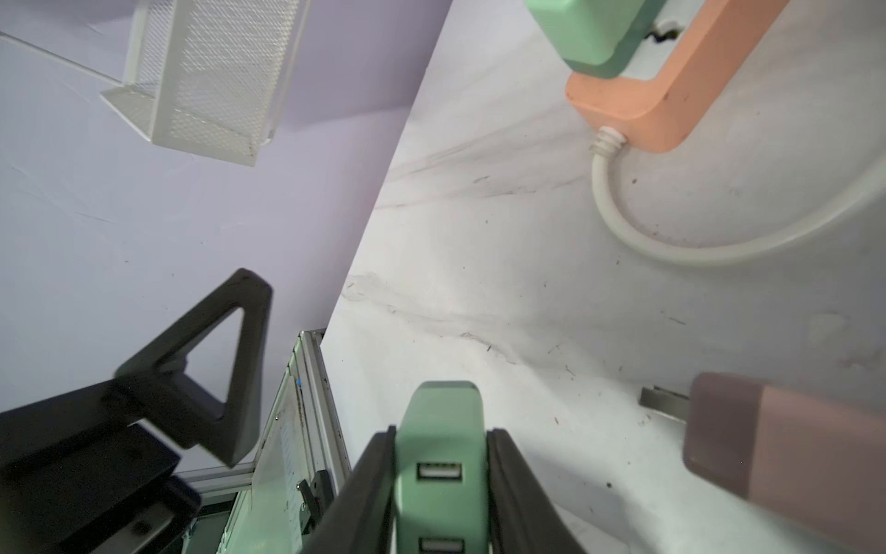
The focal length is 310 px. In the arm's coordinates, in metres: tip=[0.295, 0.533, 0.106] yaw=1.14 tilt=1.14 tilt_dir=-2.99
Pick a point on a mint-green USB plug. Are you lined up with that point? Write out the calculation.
Mint-green USB plug: at (443, 407)
Going straight down, the gripper lands at: (440, 447)
Offset right in the picture ≈ 0.003 m
Offset up in the picture ≈ 0.011 m
Picture right, in the arm's axes = (cos(yaw), sin(yaw)) = (cos(1.14), sin(1.14)) = (0.418, 0.909)
Picture up, in the arm's axes = (-sin(yaw), cos(yaw)) = (-0.909, 0.418)
Move = offset right × picture right + offset up × picture up = 0.003 × (0.418, 0.909) + 0.011 × (-0.909, 0.418) = (-0.009, 0.007) m
Target = tip + move = (0.295, 0.533) + (-0.009, 0.007) = (0.286, 0.540) m
Distance to move = √((-0.009)² + 0.007²) = 0.011 m
Lined up (within 0.02 m)? 0.011 < 0.02, so yes
